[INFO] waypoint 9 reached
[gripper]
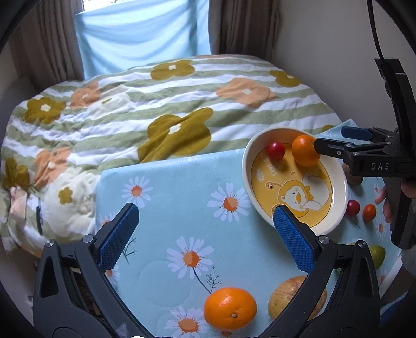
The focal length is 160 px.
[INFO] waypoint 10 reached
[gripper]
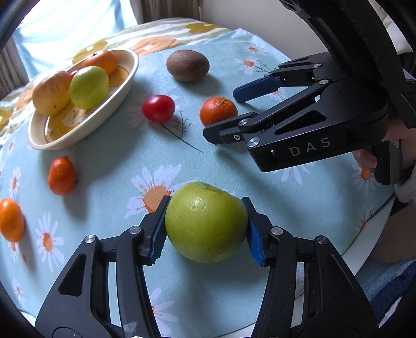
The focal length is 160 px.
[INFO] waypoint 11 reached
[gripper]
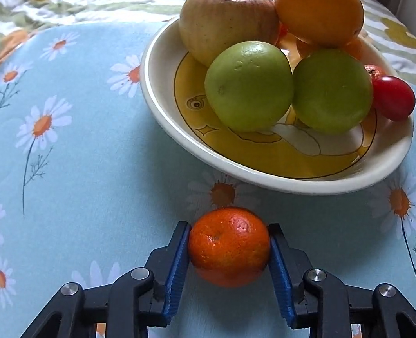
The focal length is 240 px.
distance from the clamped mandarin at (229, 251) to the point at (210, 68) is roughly 0.095 m
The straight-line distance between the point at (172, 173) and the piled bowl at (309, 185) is 0.080 m.
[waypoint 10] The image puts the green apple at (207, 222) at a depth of 0.071 m.
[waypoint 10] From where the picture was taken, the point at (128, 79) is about 0.143 m away.
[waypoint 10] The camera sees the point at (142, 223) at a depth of 0.081 m.
